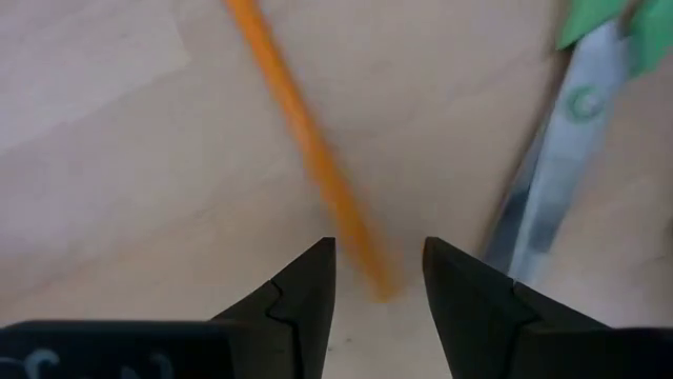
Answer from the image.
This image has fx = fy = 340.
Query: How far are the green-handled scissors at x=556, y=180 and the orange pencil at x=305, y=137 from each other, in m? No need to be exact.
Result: Looks like 0.08 m.
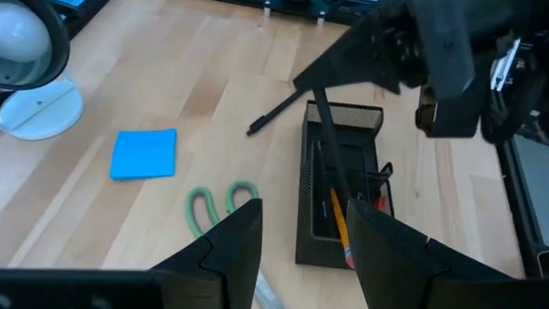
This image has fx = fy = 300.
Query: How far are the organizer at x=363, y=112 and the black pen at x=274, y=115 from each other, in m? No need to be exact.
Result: Looks like 0.13 m.
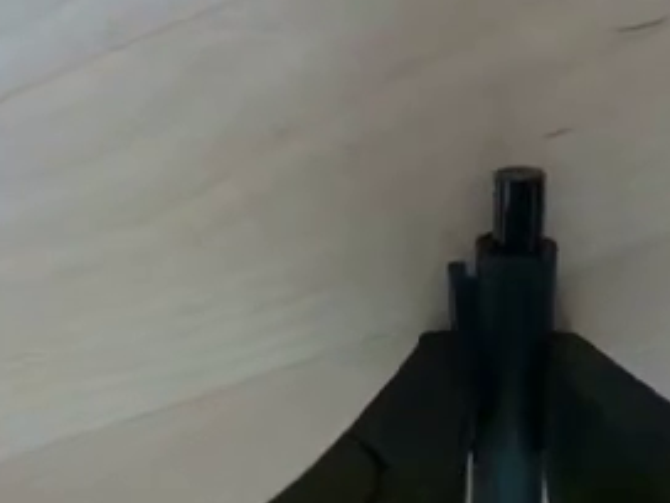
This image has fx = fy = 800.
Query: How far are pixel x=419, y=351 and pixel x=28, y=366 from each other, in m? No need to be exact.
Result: Looks like 0.05 m.
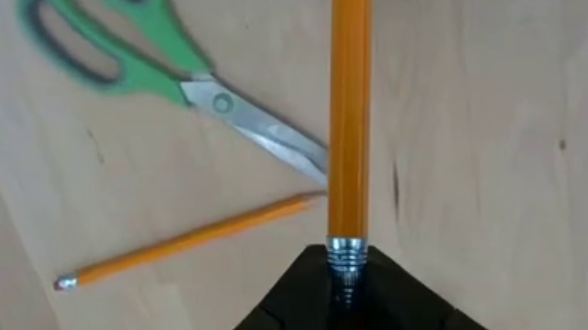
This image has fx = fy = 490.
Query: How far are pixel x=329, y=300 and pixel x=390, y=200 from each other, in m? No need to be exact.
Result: Looks like 0.21 m.
